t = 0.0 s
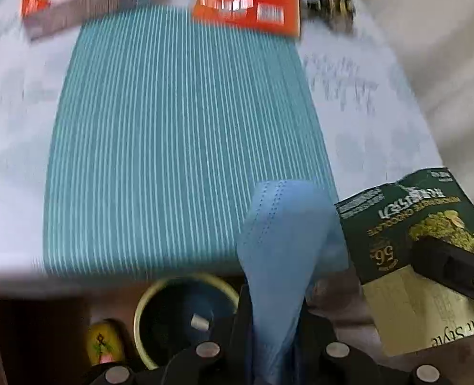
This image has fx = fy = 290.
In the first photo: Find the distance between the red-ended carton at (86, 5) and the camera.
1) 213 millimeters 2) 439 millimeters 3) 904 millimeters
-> 1)
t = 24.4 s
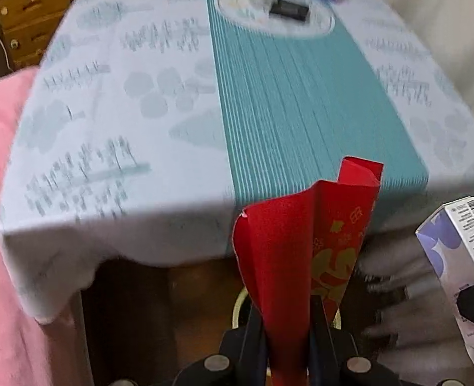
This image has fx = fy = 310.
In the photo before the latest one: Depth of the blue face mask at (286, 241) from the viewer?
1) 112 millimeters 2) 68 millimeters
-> 1)
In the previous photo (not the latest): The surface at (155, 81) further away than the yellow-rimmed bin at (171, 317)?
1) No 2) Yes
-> 1)
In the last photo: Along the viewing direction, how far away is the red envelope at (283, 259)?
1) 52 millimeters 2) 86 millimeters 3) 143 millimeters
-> 2)
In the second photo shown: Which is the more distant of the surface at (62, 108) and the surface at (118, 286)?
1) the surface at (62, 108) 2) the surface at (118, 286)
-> 2)
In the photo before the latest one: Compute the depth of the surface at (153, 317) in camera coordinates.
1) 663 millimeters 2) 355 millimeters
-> 1)
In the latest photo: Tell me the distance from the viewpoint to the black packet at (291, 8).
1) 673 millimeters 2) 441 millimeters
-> 2)
